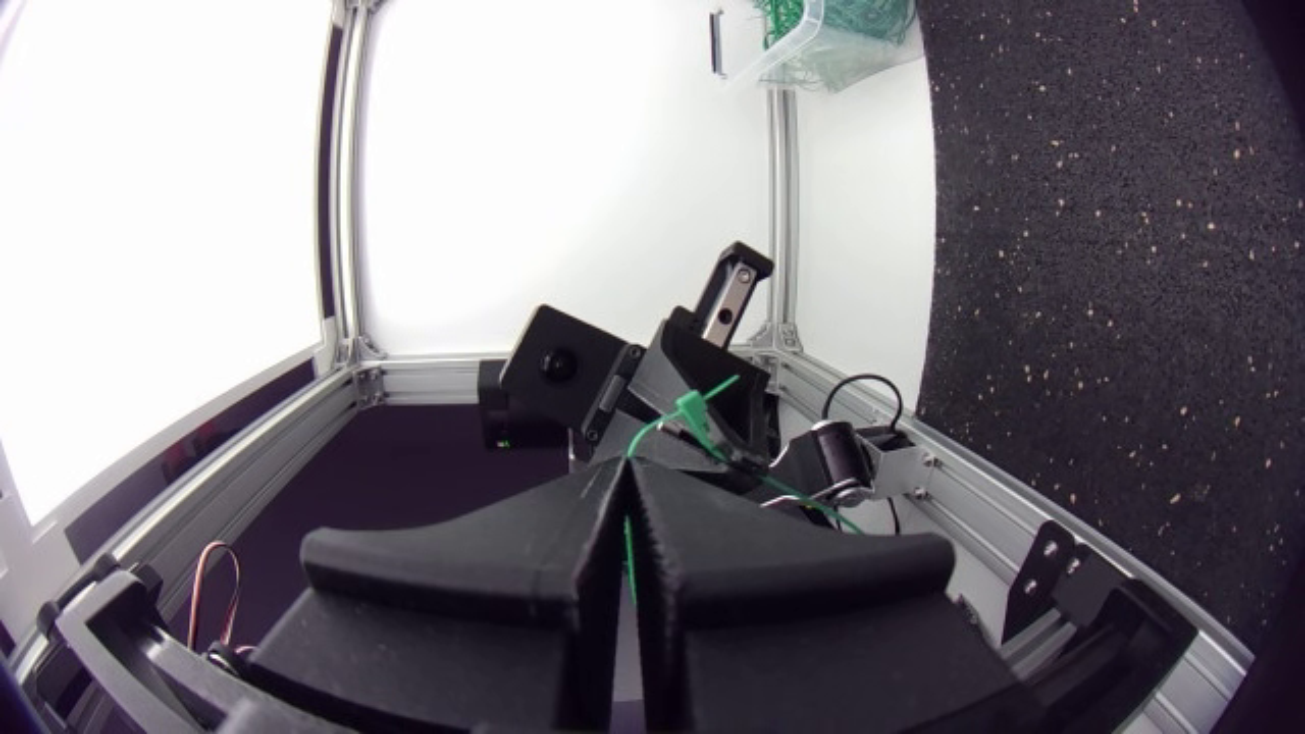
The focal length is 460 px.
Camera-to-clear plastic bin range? 39.1 centimeters
